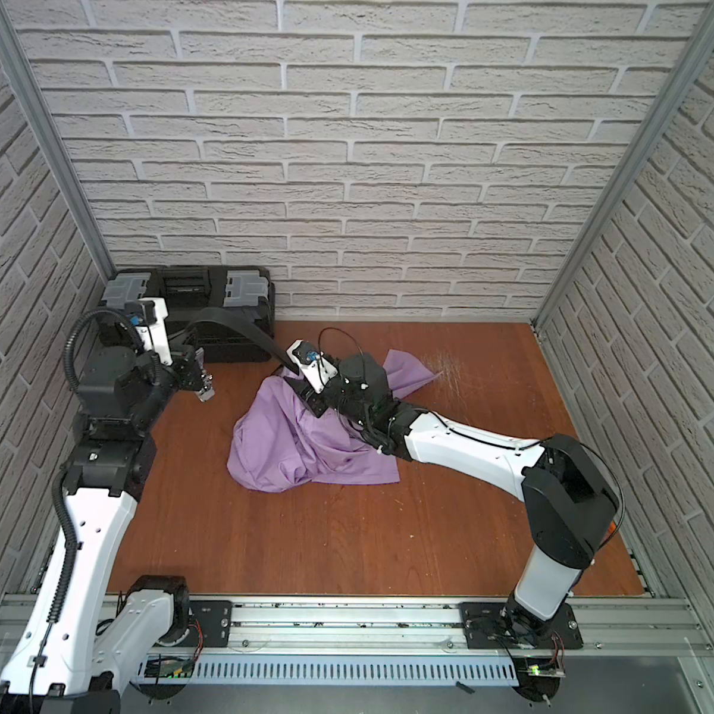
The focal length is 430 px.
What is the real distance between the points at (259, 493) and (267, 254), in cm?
59.2
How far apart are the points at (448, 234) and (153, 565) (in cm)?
98.2
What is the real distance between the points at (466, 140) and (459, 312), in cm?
49.9
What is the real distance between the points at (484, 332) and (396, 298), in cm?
26.7
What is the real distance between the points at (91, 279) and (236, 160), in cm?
47.3
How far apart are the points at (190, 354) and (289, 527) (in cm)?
45.6
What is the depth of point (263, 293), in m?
1.047
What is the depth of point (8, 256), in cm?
76.9
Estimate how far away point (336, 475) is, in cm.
92.5
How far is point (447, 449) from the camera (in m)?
0.575
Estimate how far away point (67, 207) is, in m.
0.962
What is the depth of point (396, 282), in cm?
117.9
